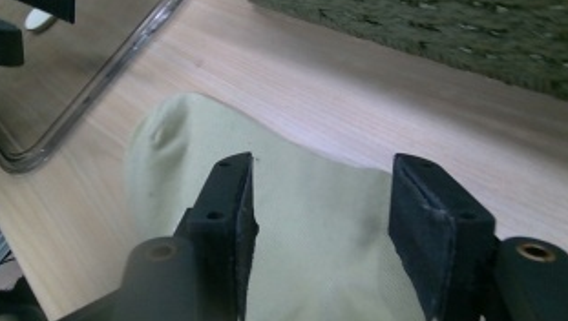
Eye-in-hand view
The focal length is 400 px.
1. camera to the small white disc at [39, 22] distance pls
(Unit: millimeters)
Approximately 335 mm.
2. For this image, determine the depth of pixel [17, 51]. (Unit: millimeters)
Depth: 200 mm.
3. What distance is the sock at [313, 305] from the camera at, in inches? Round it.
The sock at [313, 305] sits about 6 in away.
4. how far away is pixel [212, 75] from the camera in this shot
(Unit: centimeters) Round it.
I'd estimate 22 cm.
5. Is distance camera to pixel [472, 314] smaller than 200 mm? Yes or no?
yes
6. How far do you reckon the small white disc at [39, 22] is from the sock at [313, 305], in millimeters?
I get 335 mm.
